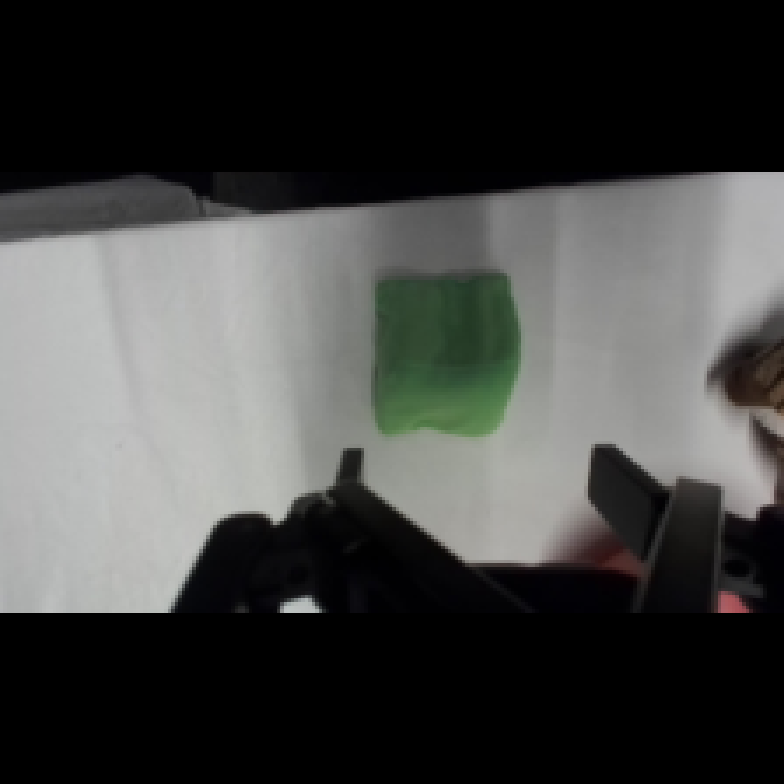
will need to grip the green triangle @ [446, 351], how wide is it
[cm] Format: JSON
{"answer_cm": 7.7}
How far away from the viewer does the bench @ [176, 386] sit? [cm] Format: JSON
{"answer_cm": 27.2}
